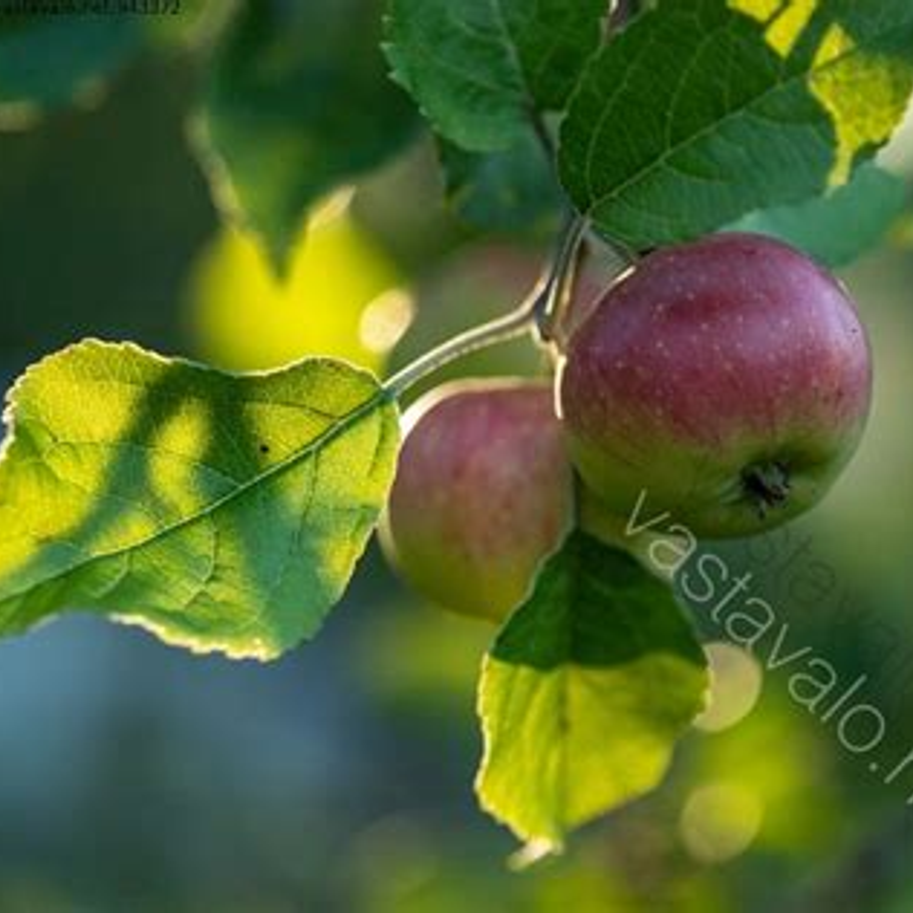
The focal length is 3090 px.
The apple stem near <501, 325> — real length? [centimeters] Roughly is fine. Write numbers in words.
five centimetres
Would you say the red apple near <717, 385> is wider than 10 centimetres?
nope
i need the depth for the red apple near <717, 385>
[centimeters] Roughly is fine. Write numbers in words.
sixty centimetres
